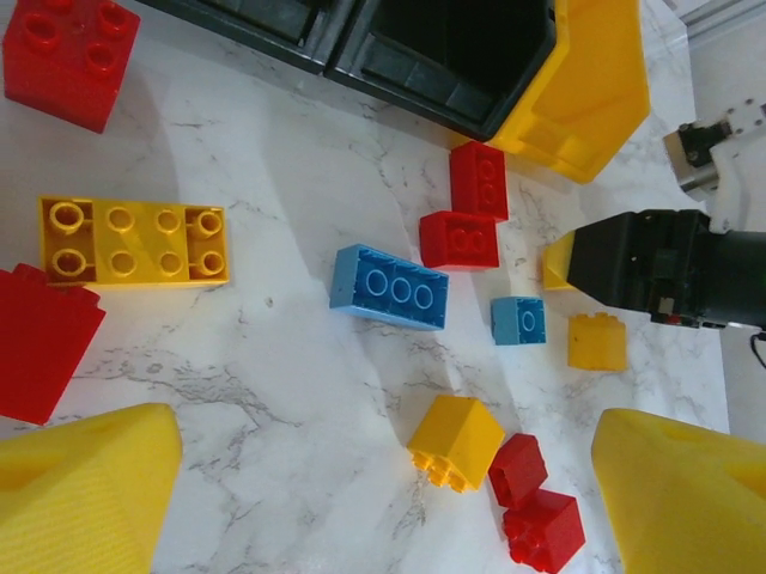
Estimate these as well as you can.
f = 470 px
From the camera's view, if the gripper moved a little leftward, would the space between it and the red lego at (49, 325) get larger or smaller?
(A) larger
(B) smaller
B
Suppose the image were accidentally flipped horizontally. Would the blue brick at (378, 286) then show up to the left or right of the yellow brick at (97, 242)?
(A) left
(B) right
A
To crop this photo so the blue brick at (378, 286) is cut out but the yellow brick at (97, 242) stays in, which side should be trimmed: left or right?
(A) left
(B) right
B
